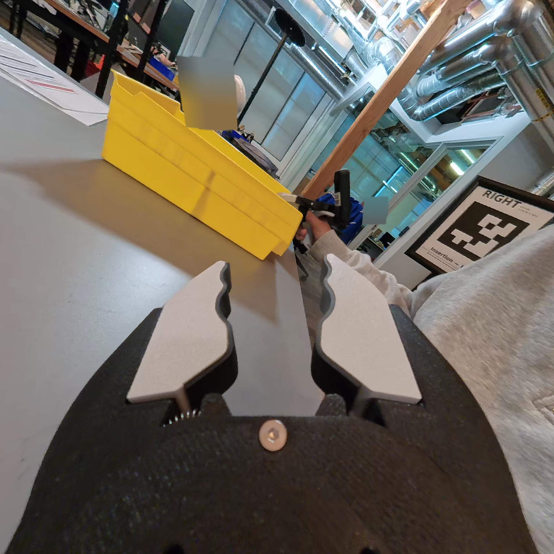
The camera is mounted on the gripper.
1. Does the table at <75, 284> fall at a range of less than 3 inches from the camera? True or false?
false
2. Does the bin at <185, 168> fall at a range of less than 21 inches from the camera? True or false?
true
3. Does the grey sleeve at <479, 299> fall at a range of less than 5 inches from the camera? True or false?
false
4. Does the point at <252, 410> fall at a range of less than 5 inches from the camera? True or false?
false
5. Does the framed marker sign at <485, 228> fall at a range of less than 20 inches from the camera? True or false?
false
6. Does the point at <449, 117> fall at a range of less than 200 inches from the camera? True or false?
true
